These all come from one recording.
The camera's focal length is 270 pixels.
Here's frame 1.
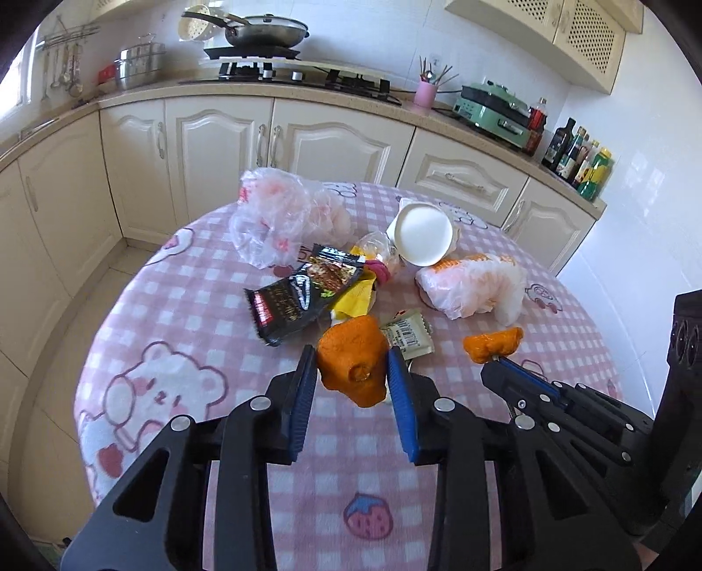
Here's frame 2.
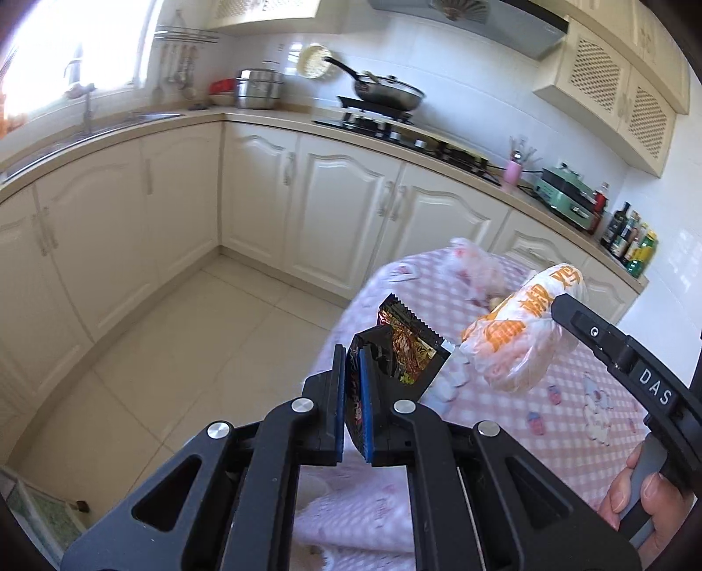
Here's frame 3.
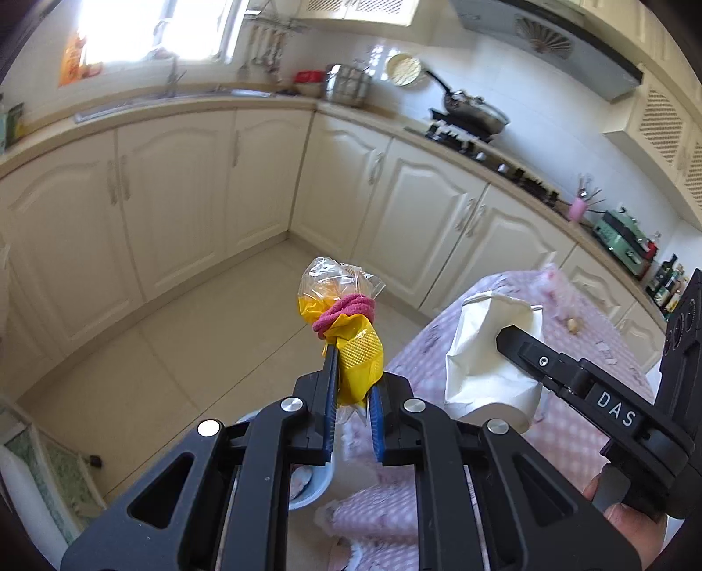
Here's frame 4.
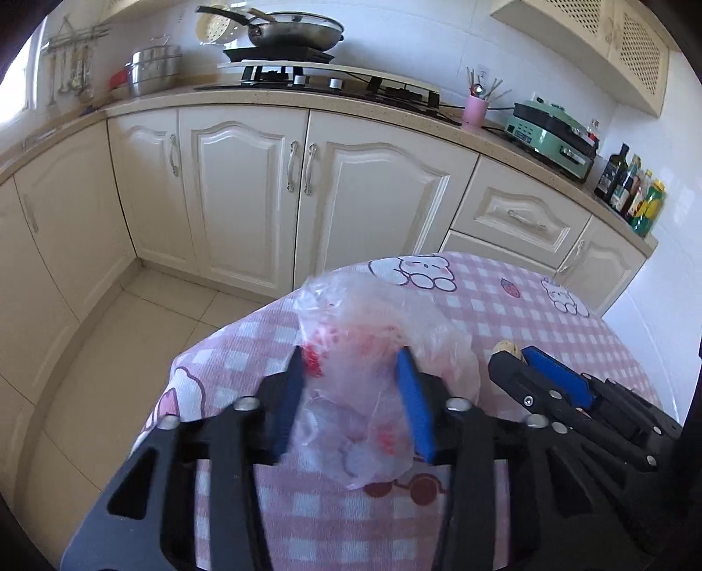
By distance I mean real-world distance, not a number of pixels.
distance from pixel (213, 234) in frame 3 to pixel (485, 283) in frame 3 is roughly 100.4 cm
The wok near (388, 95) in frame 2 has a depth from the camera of 90.9 cm.
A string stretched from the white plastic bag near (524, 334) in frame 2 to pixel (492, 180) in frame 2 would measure 92.7 cm.
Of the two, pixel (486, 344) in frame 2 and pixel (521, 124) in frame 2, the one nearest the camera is pixel (486, 344) in frame 2.
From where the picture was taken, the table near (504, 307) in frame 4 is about 21.7 cm away.
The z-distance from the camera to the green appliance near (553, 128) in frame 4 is 53.0 cm.
